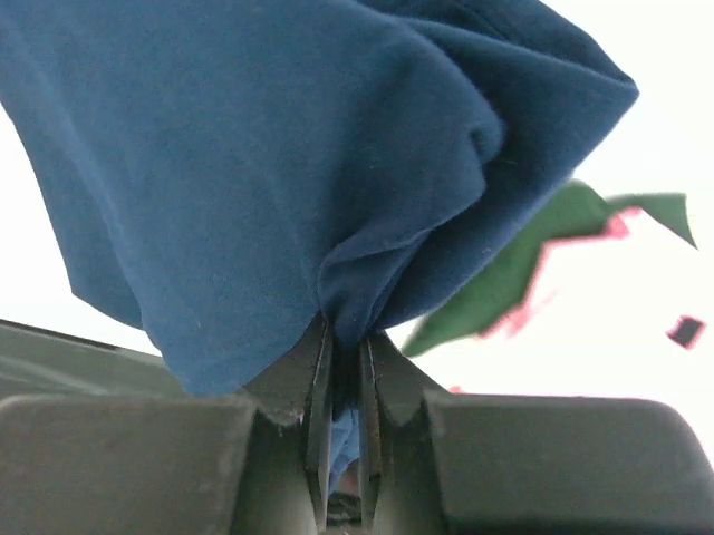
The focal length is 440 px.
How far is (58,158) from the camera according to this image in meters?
0.184

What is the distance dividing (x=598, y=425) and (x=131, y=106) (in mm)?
167

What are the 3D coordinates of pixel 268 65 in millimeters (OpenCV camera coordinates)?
(-25, -59, 127)

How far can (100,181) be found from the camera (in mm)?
170

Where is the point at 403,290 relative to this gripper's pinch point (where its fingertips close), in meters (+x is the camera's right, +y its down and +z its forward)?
(0.016, -0.012, -0.028)

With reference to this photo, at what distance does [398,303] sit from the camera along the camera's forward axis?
12.1 centimetres

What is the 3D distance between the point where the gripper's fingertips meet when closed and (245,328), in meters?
0.038

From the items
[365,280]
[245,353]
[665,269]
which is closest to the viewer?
[365,280]

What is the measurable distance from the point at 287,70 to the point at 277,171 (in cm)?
2.9

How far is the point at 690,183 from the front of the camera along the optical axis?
232 millimetres

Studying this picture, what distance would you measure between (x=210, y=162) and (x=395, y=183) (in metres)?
0.066

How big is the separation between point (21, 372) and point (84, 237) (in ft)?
0.661

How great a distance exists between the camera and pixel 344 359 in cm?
11.3

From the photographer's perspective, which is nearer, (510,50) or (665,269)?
(510,50)

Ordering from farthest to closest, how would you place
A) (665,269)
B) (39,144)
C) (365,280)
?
(665,269) → (39,144) → (365,280)

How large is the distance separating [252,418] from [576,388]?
32.9cm

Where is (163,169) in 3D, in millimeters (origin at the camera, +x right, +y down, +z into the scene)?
(-68, -34, 156)

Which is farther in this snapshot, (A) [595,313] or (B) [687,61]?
(A) [595,313]

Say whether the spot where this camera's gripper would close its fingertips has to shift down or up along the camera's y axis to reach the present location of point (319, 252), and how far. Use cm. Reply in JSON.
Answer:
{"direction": "up", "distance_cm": 2.3}

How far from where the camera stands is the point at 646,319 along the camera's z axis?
10.37 inches

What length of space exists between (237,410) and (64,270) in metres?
0.280

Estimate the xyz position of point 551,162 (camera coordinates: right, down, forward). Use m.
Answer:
(0.056, -0.029, 0.123)

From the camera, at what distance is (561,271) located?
24.2cm

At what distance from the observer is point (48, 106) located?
16.7 centimetres

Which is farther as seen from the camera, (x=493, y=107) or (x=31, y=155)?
(x=31, y=155)

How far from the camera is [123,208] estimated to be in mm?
170

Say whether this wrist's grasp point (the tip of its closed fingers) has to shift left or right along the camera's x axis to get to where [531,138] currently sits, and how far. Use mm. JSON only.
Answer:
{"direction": "right", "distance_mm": 52}
